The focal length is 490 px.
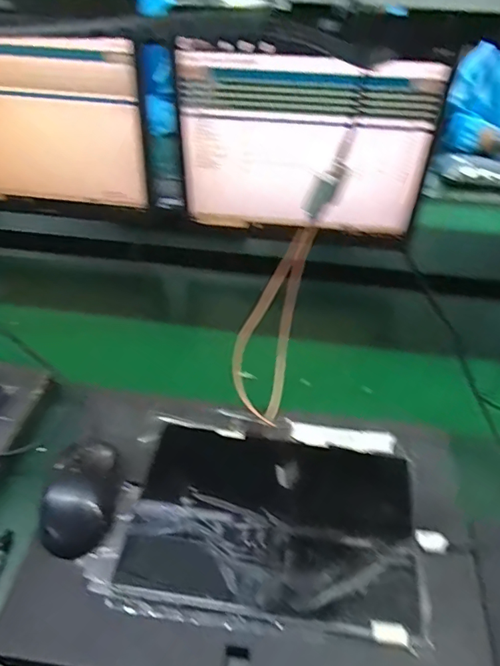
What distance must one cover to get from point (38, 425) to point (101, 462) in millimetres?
108

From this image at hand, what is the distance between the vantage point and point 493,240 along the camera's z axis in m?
1.188

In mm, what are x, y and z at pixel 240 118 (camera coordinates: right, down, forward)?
(-13, -291, 663)

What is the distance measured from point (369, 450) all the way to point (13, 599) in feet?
1.126

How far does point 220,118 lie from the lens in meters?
0.663

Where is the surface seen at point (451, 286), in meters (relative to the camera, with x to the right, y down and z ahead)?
(0.357, -0.083, 0.864)

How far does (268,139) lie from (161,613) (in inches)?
22.92

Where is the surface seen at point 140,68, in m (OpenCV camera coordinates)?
(-0.146, -0.355, 0.655)

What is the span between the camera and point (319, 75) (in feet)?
2.037

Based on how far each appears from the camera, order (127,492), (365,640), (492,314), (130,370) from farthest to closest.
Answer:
(492,314)
(130,370)
(127,492)
(365,640)

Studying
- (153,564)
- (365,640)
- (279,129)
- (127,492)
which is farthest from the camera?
(279,129)

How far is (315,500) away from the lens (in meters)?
0.792

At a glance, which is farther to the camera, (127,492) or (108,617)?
(127,492)

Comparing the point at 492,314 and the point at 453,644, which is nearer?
the point at 453,644

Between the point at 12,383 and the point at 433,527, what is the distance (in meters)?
0.458

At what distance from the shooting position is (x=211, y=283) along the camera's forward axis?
2.856 ft

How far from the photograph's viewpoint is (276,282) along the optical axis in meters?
0.503

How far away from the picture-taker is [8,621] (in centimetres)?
38.1

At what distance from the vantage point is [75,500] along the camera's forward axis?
17.28 inches

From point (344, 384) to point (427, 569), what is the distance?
24.5cm

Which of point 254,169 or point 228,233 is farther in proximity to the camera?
point 228,233

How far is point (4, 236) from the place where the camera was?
2.832 ft

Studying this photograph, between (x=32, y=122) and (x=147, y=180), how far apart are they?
18.3 cm
